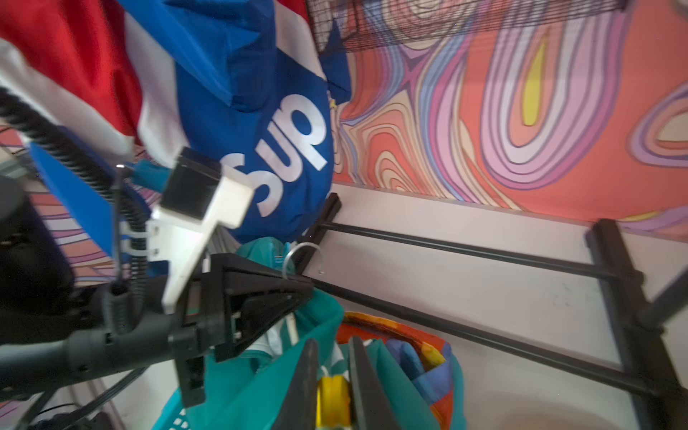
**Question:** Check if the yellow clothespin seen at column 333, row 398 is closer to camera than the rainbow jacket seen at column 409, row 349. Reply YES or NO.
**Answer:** YES

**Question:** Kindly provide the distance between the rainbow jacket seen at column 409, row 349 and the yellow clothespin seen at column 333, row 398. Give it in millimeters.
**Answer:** about 245 mm

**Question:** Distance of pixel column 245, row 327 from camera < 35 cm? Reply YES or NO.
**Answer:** YES

